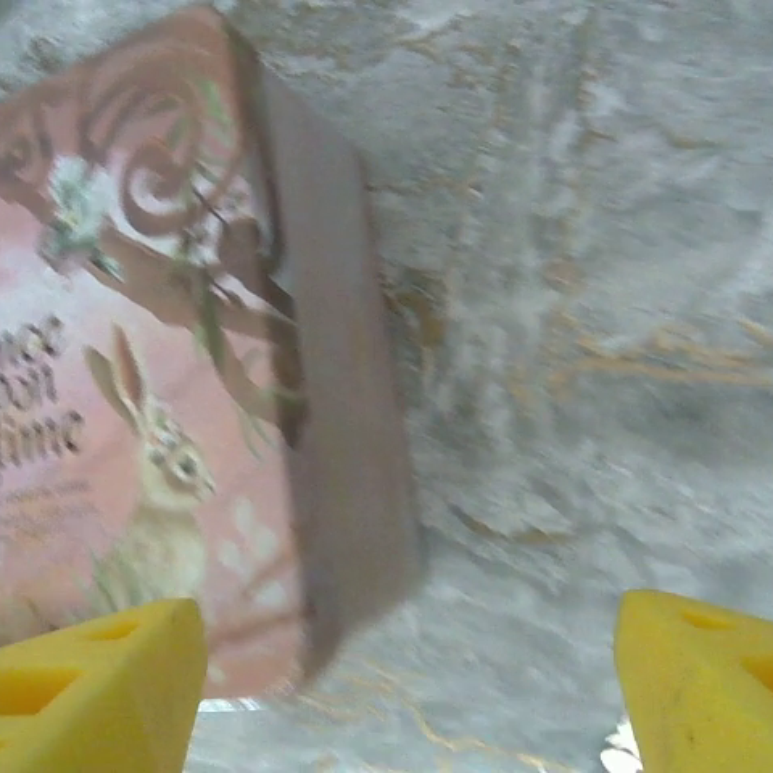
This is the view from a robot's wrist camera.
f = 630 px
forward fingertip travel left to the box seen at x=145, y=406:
3.0 in
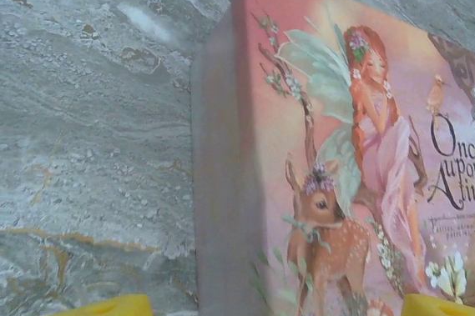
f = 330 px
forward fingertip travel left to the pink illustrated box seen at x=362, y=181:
3.0 in
